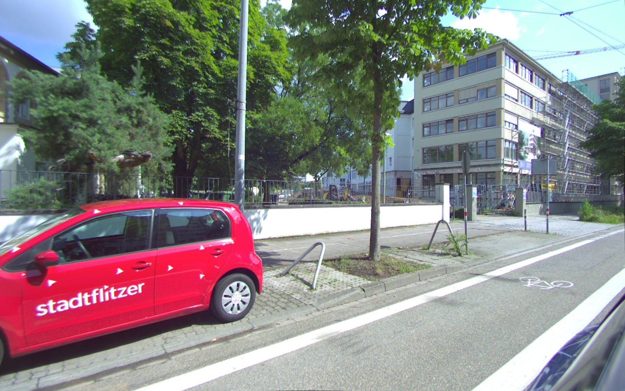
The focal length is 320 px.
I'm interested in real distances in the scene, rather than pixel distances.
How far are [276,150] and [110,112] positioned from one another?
29.8 ft

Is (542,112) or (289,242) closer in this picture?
(289,242)

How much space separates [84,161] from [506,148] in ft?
156

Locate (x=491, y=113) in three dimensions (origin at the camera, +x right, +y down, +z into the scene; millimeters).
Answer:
(24717, -10145, 43557)

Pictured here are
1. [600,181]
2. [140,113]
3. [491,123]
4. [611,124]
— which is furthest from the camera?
[600,181]

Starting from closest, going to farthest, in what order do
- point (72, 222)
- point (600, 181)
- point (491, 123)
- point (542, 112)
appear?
point (72, 222) → point (491, 123) → point (542, 112) → point (600, 181)

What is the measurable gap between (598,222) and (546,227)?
6.70 m

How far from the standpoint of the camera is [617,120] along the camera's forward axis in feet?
81.6

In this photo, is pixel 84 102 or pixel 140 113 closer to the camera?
pixel 84 102

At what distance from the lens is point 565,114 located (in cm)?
5146

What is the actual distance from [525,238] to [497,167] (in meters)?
36.2

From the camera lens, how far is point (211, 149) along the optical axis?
1872 centimetres

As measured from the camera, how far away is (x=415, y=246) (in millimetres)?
9307

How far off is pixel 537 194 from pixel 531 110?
101 feet

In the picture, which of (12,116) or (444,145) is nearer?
(12,116)

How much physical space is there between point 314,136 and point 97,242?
47.6 feet

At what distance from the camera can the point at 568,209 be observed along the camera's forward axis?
2886 centimetres

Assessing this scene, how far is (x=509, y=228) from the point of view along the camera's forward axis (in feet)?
46.7

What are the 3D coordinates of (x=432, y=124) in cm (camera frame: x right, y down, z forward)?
(2075, -1082, 5398)

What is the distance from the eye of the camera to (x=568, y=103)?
196 feet

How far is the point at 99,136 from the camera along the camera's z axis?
924 centimetres

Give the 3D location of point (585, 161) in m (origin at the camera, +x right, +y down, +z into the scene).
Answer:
(54.67, -5.75, 63.78)

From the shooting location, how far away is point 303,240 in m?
9.87
